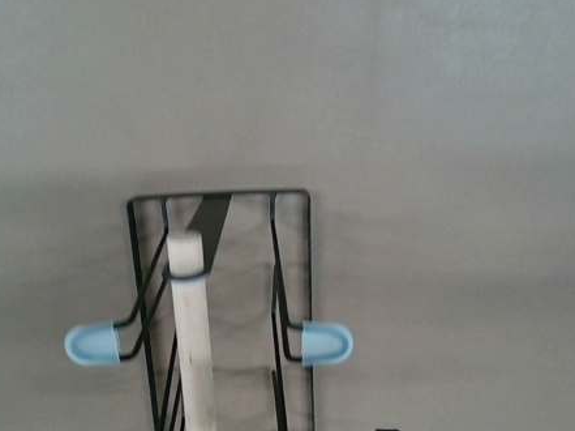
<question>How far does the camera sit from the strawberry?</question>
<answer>I'd need a view that shows the strawberry, and this one doesn't.</answer>
<question>Tell me how far into the scene the wooden rod handle sits, measured from the camera.</question>
<answer>The camera sees the wooden rod handle at a depth of 20.5 cm.</answer>
<question>What's the as-the-crow-flies distance from the spot at (301, 76) to the spot at (270, 58)?</question>
<answer>In the real scene, the spot at (301, 76) and the spot at (270, 58) are separated by 2.4 cm, point to point.</answer>
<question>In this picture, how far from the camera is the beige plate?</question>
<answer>There isn't a beige plate in this view.</answer>
